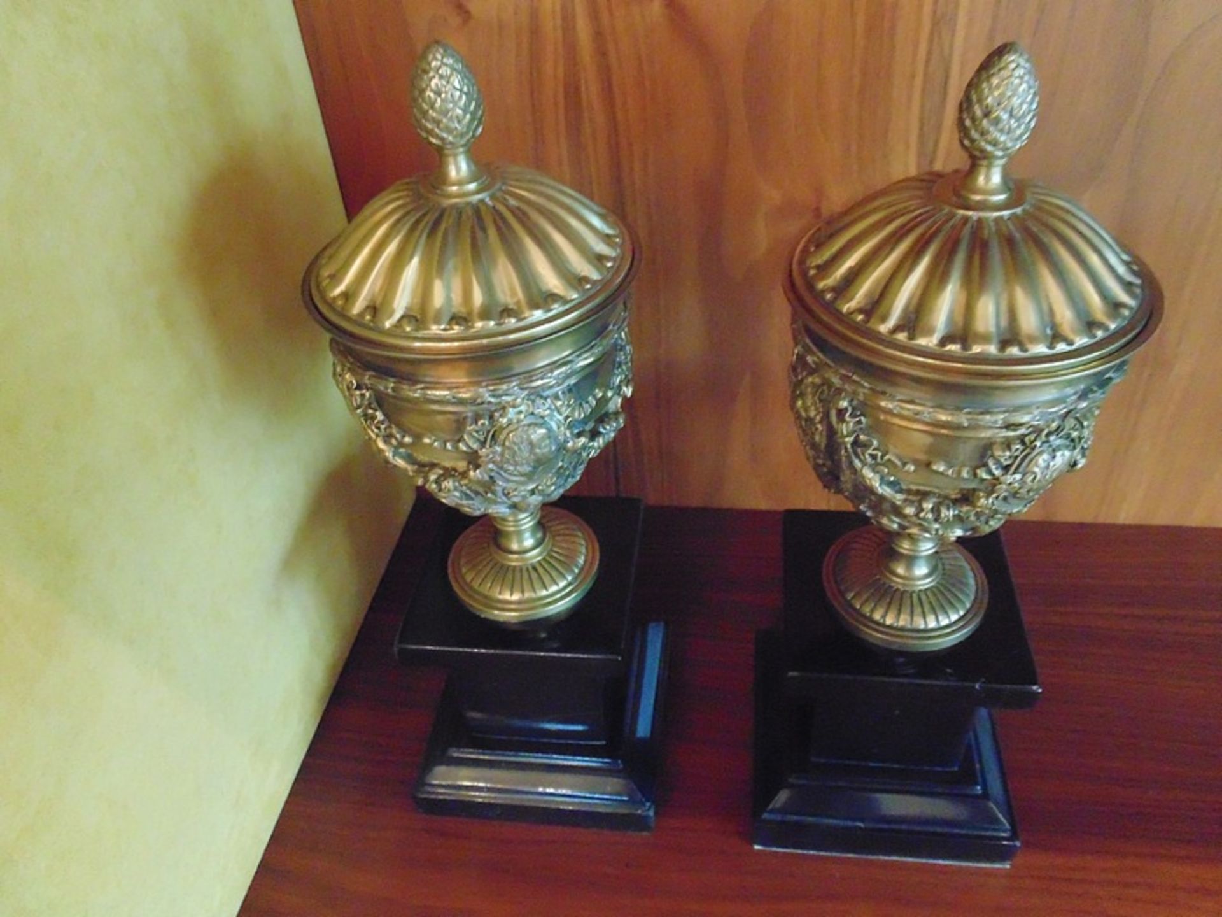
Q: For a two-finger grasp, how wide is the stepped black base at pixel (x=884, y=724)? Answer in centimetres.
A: about 13.7 cm
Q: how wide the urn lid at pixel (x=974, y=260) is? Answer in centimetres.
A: about 12.9 cm
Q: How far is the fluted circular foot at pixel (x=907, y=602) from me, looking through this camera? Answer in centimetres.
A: about 59.6 cm
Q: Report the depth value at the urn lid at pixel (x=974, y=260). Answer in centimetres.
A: about 48.4 cm
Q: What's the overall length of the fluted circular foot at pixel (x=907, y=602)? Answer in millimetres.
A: about 74 mm
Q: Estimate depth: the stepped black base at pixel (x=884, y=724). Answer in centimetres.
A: about 61.5 cm
